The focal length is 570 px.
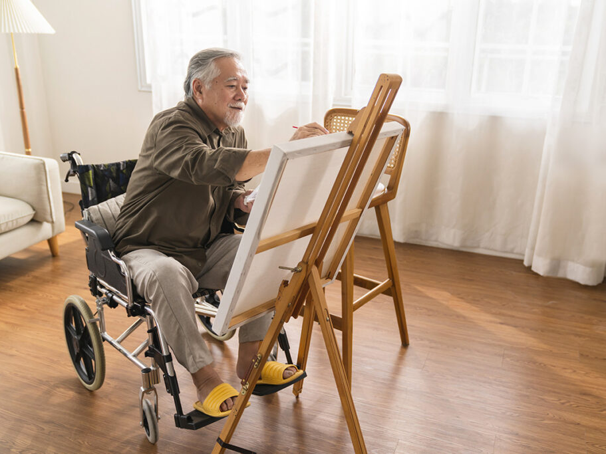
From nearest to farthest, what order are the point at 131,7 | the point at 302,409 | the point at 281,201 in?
1. the point at 281,201
2. the point at 302,409
3. the point at 131,7

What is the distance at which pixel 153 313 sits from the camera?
5.53ft

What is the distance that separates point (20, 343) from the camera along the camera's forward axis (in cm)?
238

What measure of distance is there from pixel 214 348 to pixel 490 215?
179cm

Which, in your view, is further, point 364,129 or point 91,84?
point 91,84

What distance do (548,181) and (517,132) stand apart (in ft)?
1.10

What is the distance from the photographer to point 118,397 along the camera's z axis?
204 cm

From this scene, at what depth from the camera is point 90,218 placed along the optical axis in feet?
6.46

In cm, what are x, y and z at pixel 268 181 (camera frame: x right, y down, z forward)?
(-7, -10, 121)

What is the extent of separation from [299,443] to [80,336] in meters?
0.88

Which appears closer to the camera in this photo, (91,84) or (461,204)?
(461,204)

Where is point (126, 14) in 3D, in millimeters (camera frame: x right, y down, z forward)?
(-1193, -1437, 3866)

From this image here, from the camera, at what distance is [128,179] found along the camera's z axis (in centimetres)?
213

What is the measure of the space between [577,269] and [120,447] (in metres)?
2.36

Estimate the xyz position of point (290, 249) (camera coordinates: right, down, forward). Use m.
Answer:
(-0.03, 0.06, 1.50)

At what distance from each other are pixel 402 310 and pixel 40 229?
200cm

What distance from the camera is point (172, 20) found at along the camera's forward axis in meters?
3.58

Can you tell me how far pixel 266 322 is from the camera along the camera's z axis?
6.29 feet

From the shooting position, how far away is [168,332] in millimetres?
1647

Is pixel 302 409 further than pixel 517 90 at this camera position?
No

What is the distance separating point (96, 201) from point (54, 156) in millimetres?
2761

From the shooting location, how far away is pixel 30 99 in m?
4.26

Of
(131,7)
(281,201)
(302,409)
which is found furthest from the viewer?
(131,7)
